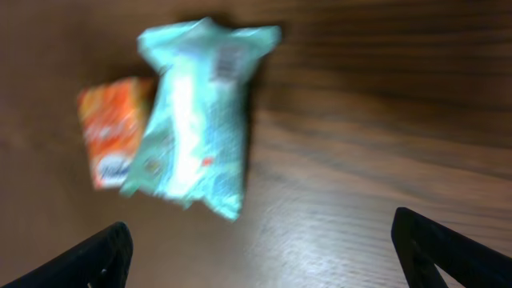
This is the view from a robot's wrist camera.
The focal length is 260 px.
If this image were rotated 180 degrees, on which side of the mint-green pack at (203, 55) would the orange-red pack at (113, 103) be, left or right?
(A) left
(B) right
(B) right
Suppose a light puff of air blows the mint-green pack at (203, 55) slightly toward the camera's left. Do the mint-green pack at (203, 55) and the orange-red pack at (113, 103) end up closer together or further apart?
(A) closer together
(B) further apart
(A) closer together
